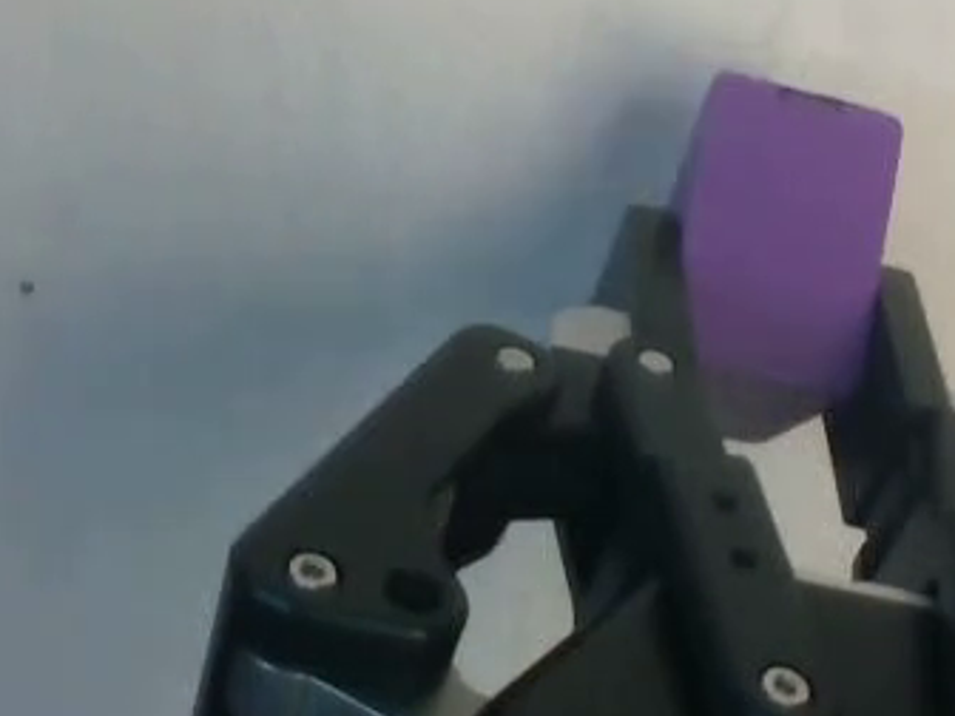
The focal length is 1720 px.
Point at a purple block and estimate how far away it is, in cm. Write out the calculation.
Pixel: (788, 169)
Endpoints: (682, 220), (880, 258)
Apparent size = sqrt((880 - 682)^2 + (258 - 220)^2) = 202 px
Actual size: about 2.6 cm
Depth = focal length * actual size / apparent size = 1720 * 2.6 / 202 = 22.1 cm
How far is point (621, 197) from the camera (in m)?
0.28
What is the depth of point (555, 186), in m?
0.28
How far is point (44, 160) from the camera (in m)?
0.28
